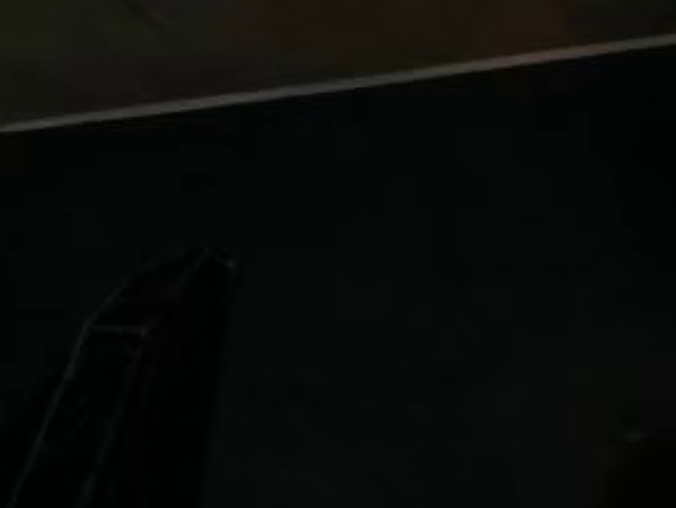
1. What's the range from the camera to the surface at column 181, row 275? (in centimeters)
~10.4 cm
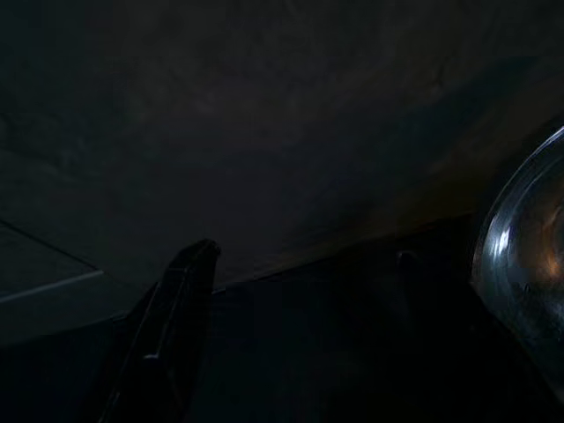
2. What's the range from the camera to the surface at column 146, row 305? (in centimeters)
~7.8 cm
